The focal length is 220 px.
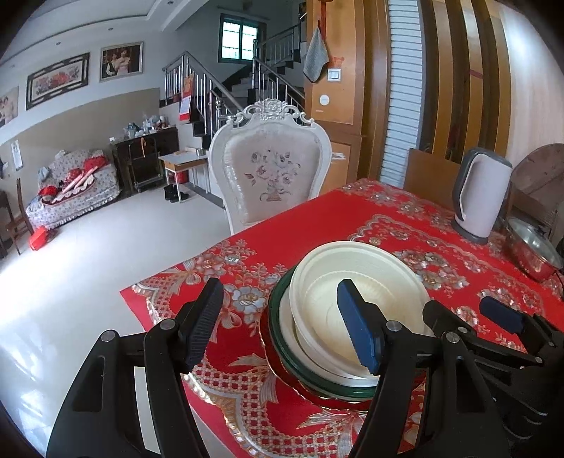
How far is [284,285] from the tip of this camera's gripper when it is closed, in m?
0.082

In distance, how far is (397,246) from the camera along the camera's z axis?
0.397m

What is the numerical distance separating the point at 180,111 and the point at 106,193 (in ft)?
4.924

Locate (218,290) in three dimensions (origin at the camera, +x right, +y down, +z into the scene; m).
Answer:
(-0.031, 0.031, 0.107)

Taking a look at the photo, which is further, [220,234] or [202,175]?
[202,175]

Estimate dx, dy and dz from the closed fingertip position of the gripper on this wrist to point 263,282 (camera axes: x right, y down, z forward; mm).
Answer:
(-23, 40, 185)

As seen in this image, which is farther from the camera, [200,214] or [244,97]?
[244,97]

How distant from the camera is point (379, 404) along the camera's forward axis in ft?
0.131

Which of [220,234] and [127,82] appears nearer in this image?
[220,234]

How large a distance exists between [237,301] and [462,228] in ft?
1.935

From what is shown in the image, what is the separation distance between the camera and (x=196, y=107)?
2.296m

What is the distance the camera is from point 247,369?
0.650 ft

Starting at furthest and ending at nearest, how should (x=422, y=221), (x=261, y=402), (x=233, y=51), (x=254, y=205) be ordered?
(x=233, y=51)
(x=254, y=205)
(x=422, y=221)
(x=261, y=402)

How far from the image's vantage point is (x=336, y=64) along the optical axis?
0.902 m

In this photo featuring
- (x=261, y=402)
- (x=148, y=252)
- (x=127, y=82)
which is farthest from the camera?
(x=127, y=82)

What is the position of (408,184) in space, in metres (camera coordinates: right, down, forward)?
(0.680, -0.247, 0.985)

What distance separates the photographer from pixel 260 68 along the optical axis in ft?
9.404

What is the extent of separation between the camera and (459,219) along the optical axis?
17.64 inches

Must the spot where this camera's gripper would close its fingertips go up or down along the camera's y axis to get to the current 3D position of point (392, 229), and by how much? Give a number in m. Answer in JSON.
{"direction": "up", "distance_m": 0.038}

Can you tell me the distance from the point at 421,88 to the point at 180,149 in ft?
9.890

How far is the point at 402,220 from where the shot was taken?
49.6 centimetres

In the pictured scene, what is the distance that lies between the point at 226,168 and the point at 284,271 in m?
0.529

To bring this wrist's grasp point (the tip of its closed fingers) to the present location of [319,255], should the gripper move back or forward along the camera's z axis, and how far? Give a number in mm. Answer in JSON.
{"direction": "forward", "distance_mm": 74}

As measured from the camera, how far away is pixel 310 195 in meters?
0.902

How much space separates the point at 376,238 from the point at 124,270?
164.3 cm

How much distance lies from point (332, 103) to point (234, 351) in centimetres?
122.4

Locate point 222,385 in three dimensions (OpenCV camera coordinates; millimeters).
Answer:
(-58, 160, 178)
